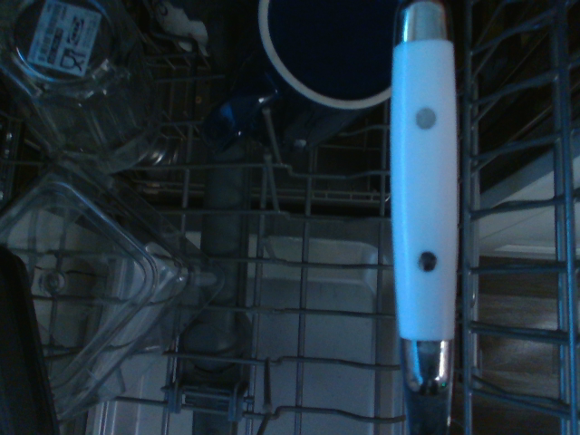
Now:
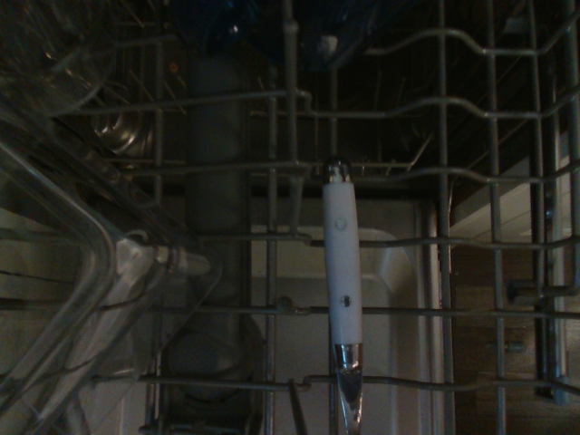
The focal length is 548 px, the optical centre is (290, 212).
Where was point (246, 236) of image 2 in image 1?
[243, 259]
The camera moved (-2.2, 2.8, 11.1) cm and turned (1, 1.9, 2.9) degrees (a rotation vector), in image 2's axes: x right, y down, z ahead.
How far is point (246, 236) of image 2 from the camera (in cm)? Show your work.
In image 1: (243, 259)
Lens distortion: small
Corrected for the turn = (243, 259) rotated by (-1, -1.9, -2.9) degrees = (227, 272)
Shift in y = 272 − 236 = 36 px
Pixels from centre = 272 − 212 = 60 px
Depth = (focal length × move down − pixels from centre × move ahead) ÷ shift = (548 × 2.8 − 60 × 11.1) ÷ 36 = (1534.4 − 666) ÷ 36 = 868.4 ÷ 36 = 24.1 cm
